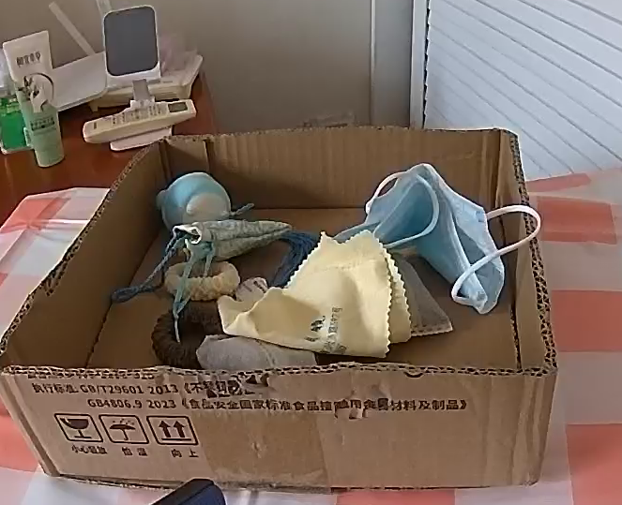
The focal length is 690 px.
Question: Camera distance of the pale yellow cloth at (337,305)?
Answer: 14.4 in

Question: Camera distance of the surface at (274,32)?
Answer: 41.6 in

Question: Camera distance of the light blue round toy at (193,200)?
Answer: 17.8 in

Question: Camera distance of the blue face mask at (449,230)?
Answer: 15.6 in

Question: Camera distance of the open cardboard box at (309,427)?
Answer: 11.4 in

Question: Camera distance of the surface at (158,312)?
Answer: 16.5 in

